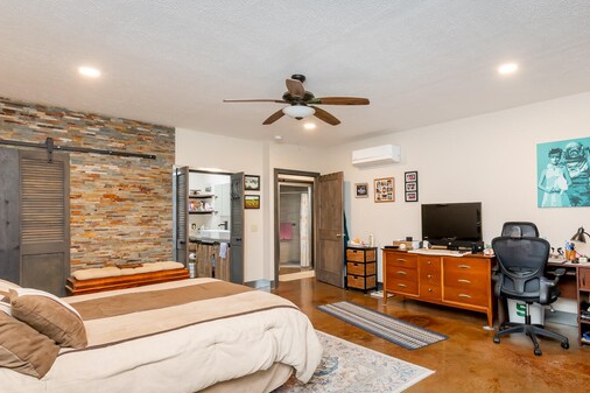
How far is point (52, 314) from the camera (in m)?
1.725
